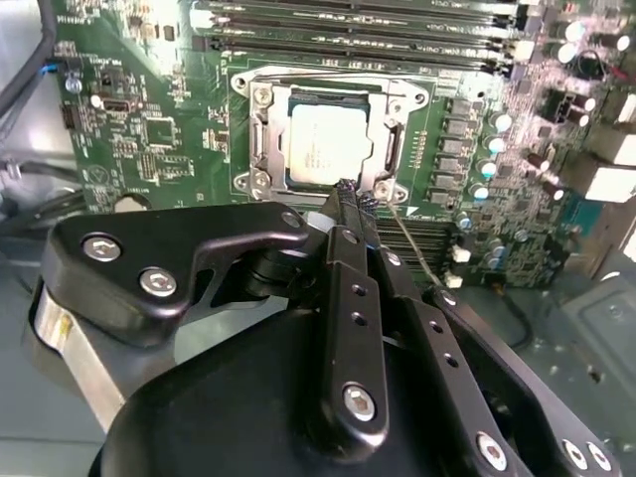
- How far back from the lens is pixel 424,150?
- about 8.7 inches
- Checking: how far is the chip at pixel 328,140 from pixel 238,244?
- about 5.1 inches
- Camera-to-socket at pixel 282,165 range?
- about 8.6 inches
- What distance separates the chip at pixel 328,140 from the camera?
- about 8.3 inches
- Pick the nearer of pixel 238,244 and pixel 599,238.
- pixel 238,244
